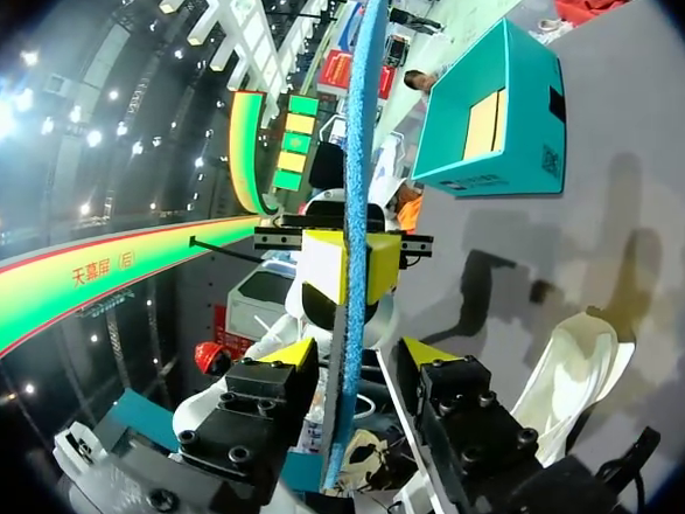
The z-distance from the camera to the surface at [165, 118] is 13.4 ft.
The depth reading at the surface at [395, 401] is 2.3 ft.
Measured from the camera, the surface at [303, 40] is 19.7 ft away.
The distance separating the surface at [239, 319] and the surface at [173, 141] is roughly 15.4 ft.
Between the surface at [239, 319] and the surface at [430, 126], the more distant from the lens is the surface at [239, 319].
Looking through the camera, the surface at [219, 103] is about 18.2 ft away.
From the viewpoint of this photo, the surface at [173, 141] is 15.3 ft away.
